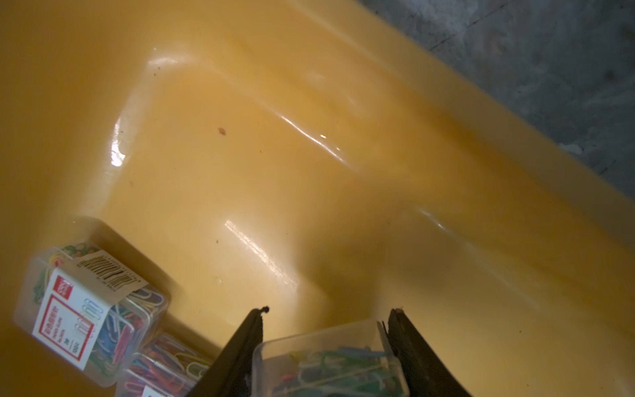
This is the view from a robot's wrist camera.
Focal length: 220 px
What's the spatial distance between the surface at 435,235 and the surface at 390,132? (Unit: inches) 2.2 inches
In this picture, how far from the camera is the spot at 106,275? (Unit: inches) 4.9 inches
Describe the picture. A black gripper holds a clear plastic box over a yellow bin, with two boxes of colourful paper clips in the lower left corner and a grey surface outside the bin.
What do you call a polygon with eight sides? An octagon
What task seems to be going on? A gripper seems to be moving small clear boxes of paper clips into or out of a yellow bin.
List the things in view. Yellow bin, clear boxes of colourful paper clips, black gripper fingers, grey surface
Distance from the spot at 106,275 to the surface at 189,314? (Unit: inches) 1.9 inches
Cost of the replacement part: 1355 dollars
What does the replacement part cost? The replacement part costs 1355 dollars.
